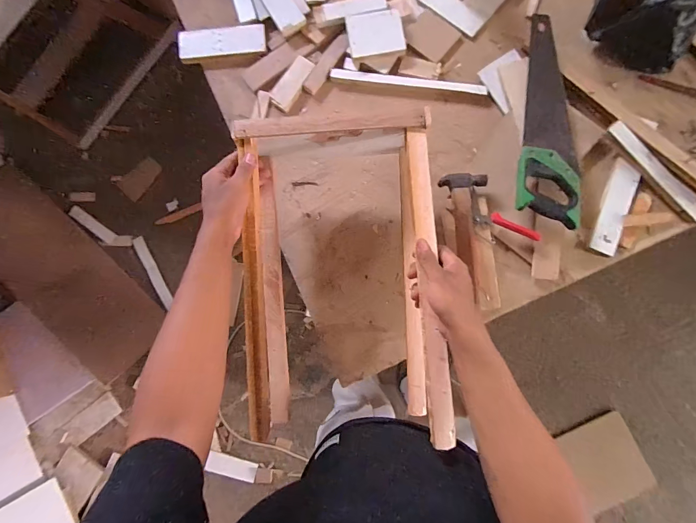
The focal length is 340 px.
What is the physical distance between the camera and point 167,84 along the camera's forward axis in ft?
4.928

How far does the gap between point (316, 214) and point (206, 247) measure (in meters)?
0.301

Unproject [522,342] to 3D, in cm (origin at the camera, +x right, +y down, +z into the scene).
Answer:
(77.1, 35.7, 152.0)

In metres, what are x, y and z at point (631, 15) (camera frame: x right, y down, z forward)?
(0.545, -0.472, 0.661)

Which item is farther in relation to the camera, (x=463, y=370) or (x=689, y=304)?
(x=689, y=304)

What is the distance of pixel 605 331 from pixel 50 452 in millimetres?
2244

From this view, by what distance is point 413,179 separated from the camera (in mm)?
507

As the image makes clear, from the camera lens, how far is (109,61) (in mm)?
1409

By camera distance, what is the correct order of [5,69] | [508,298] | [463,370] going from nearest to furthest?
1. [463,370]
2. [508,298]
3. [5,69]

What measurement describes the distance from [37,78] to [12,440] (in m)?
1.334

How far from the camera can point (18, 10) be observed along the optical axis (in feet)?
3.436

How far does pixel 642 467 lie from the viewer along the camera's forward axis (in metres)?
1.326

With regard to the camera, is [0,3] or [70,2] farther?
[70,2]

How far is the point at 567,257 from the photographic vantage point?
67.0cm

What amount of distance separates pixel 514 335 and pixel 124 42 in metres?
2.039

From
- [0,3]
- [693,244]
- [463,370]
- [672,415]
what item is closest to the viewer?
[463,370]

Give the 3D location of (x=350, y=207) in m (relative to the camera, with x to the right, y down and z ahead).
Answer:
(0.005, -0.111, 0.710)

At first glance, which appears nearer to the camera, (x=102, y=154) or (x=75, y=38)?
(x=75, y=38)

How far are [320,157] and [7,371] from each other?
5.085ft

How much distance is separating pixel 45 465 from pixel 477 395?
1719mm

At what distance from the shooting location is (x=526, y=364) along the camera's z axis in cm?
150.8

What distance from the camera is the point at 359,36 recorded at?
726mm

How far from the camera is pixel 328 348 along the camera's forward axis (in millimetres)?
682
